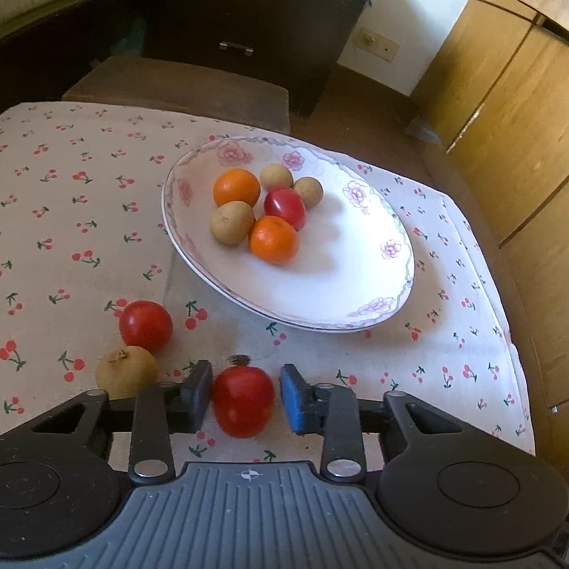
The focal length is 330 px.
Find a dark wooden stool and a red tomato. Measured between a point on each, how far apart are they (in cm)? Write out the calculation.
Dark wooden stool: pixel (175, 83), depth: about 34.2 cm
Red tomato: pixel (243, 407), depth: about 13.5 cm
Difference across the image: about 32.7 cm
Depth difference = 34.2 - 13.5 = 20.7 cm
Distance = sqrt(difference across the image^2 + depth difference^2) = sqrt(32.7^2 + 20.7^2) = 38.7 cm
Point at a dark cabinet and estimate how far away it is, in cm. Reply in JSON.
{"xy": [237, 34], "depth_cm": 66.7}
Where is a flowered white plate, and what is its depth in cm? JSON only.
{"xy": [381, 315], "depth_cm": 18.4}
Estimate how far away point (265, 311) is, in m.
0.167
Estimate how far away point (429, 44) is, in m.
0.851
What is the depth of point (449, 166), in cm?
85.6
